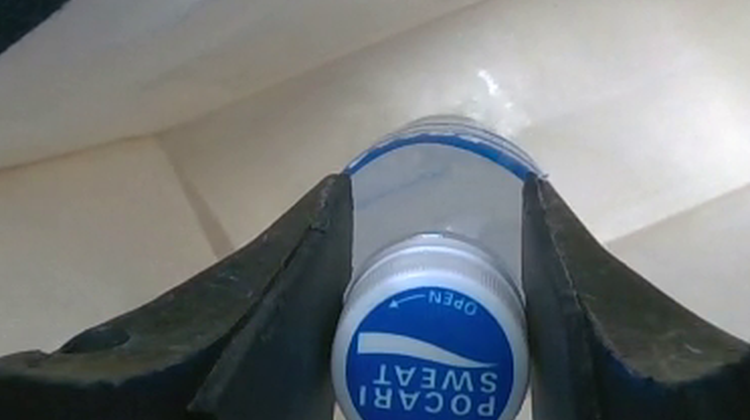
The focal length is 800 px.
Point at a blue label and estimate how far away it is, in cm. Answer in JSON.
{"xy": [429, 362], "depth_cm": 10.9}
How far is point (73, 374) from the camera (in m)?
0.061
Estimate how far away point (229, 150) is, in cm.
34.3
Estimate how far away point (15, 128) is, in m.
0.142
